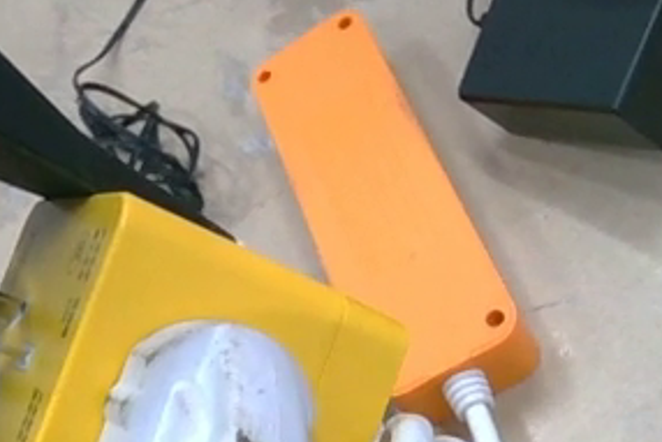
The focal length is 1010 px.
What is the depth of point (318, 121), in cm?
37.3
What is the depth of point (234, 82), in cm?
44.2
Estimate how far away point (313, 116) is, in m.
0.375
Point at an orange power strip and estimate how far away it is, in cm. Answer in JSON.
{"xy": [403, 253], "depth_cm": 32.9}
